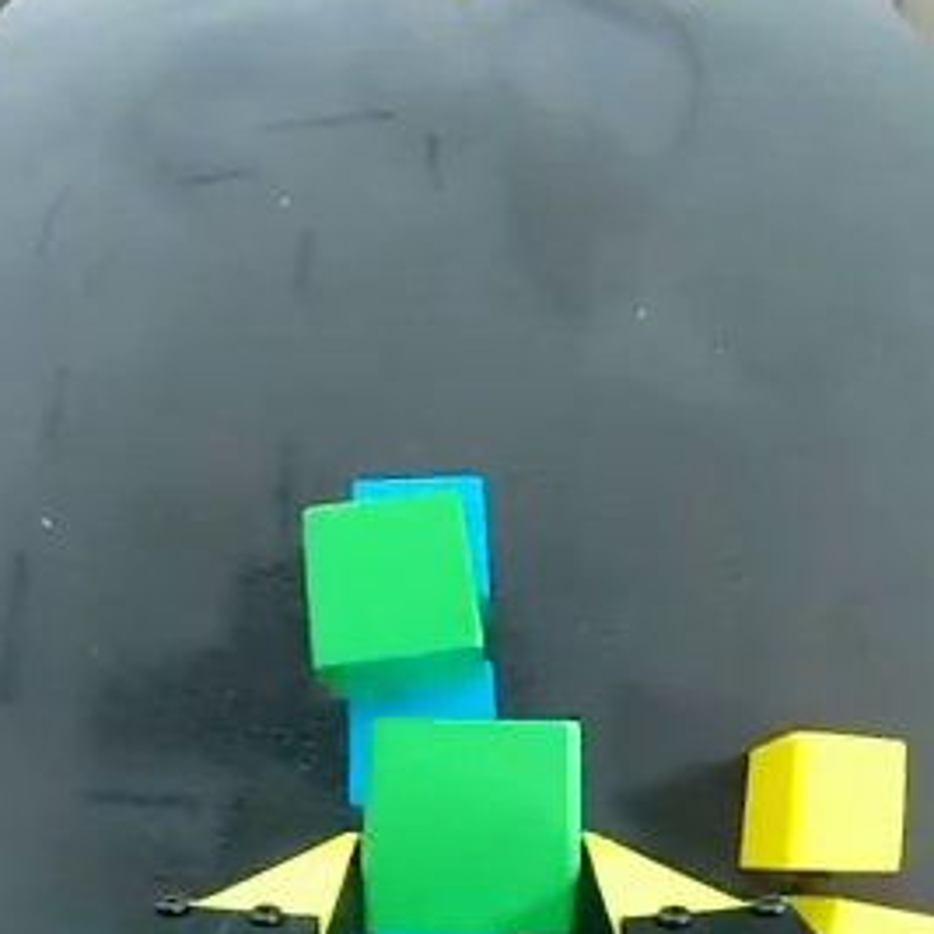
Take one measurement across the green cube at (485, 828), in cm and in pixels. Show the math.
Real size ≈ 3.0 cm
Opposite edges: (365, 826), (579, 830)
Size in pixels = √((579 − 365)² + (830 − 826)²) = 214 px
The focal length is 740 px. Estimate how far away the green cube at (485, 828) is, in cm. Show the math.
Distance = focal length × real size / size in pixels = 740 × 3.0 / 214 = 10.4 cm
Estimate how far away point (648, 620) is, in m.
0.19
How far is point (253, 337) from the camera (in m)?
0.23
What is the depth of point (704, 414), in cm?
21.4
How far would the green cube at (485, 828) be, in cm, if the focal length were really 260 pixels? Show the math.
Distance = focal length × real size / size in pixels = 260 × 3.0 / 214 = 3.6 cm
